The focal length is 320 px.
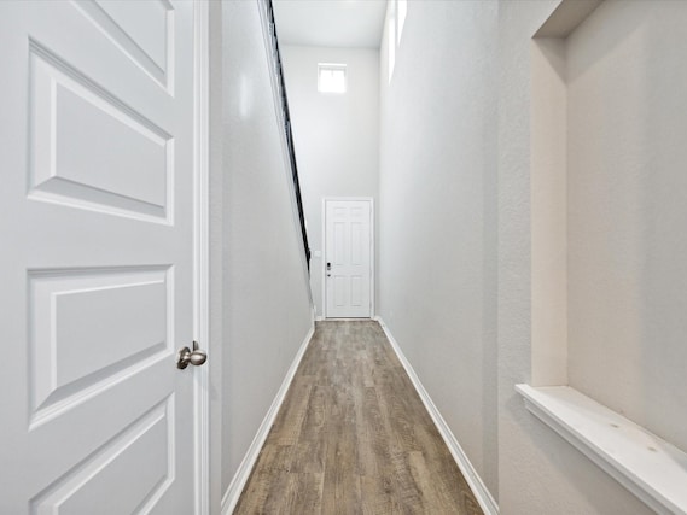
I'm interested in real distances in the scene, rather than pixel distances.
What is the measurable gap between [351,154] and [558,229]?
493 cm

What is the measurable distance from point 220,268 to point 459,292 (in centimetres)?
116

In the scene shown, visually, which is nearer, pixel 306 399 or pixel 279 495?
pixel 279 495

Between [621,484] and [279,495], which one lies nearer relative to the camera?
[621,484]

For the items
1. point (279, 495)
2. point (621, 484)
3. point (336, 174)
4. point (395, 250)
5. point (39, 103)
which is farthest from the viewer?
point (336, 174)

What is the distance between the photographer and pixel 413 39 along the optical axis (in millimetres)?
2845

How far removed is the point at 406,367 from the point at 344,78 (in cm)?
496

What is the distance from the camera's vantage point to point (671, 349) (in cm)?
63

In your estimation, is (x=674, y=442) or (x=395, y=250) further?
(x=395, y=250)

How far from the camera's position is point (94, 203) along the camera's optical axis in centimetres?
64

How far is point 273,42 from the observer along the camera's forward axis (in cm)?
214

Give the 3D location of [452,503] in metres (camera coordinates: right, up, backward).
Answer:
(0.47, -1.05, -1.36)

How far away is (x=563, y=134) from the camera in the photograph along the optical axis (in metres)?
0.93

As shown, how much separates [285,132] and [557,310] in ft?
7.16

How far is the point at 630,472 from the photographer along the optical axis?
584mm

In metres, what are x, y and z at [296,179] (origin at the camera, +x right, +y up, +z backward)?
(-0.42, 0.72, -2.99)

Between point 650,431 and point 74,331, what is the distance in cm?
118

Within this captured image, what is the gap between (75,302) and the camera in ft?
1.98

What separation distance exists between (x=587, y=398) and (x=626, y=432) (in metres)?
0.16

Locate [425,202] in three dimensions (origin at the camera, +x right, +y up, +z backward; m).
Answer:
(0.63, 0.42, -2.43)

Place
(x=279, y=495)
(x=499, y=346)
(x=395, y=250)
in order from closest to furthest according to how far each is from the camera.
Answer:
(x=499, y=346) < (x=279, y=495) < (x=395, y=250)

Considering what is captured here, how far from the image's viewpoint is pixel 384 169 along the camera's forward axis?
4977 millimetres

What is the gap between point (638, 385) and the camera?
0.70 meters
